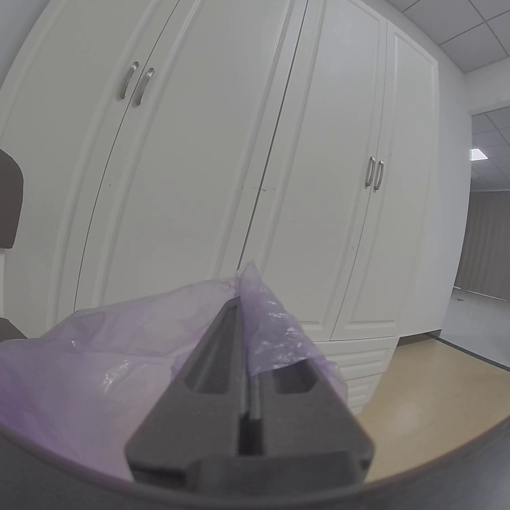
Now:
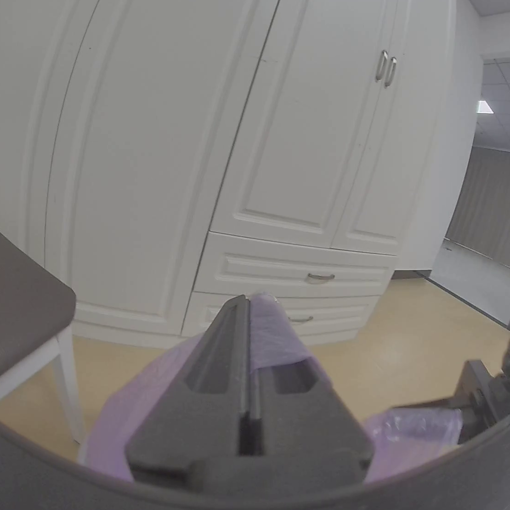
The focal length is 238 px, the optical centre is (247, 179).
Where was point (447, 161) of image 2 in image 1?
[445, 223]
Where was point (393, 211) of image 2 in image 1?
[388, 298]
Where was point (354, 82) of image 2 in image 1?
[345, 193]
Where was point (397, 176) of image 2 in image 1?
[390, 266]
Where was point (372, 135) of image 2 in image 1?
[364, 236]
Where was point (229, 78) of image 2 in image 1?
[234, 209]
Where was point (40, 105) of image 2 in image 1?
[66, 231]
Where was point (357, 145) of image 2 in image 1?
[350, 249]
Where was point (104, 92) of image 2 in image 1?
[124, 225]
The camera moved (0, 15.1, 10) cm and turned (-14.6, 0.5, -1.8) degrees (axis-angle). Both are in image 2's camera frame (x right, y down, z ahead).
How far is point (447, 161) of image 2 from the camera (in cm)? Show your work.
Same point in image 1: (445, 223)
Lens distortion: too large to triangulate
Estimated depth ≈ 169.6 cm
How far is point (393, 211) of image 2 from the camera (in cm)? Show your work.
Same point in image 1: (388, 298)
Lens distortion: too large to triangulate
Estimated depth ≈ 79.0 cm
